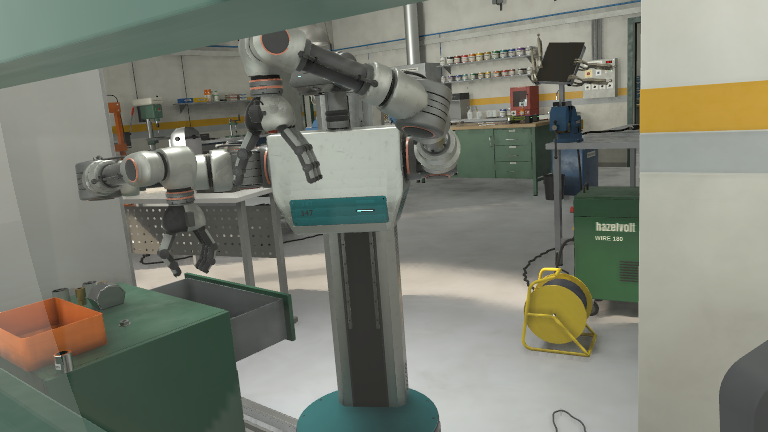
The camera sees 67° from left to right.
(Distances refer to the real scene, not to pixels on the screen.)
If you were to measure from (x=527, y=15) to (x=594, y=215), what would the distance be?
7.230m

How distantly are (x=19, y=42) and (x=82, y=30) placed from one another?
11.8 centimetres

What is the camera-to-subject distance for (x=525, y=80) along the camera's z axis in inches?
376.07

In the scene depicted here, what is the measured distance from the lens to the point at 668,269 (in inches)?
58.86

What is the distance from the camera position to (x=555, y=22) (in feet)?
29.620

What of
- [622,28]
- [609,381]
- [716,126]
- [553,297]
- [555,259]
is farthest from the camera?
[622,28]

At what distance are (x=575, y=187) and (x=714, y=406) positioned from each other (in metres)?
5.440

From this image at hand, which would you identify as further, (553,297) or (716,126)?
(553,297)

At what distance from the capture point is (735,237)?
138.6 centimetres

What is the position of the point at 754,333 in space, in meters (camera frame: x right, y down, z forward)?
(0.888, 0.281, 1.400)

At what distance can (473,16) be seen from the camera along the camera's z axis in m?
9.912

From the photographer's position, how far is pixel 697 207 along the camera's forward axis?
4.676 feet

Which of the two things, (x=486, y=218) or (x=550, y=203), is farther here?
(x=550, y=203)

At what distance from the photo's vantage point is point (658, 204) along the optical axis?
4.856 feet

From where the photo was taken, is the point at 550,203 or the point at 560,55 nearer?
the point at 560,55

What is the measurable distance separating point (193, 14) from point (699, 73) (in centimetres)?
133.6

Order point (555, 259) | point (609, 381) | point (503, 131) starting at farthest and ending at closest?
point (503, 131) → point (555, 259) → point (609, 381)

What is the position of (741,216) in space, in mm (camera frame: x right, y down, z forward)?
(838, 1, 1370)

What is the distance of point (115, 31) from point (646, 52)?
1.343m

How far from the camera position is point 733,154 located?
4.449 feet

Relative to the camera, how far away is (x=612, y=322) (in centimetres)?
300.5

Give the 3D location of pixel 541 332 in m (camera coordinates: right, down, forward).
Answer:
(0.737, 0.545, 2.734)

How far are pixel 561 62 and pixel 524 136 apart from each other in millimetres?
3179
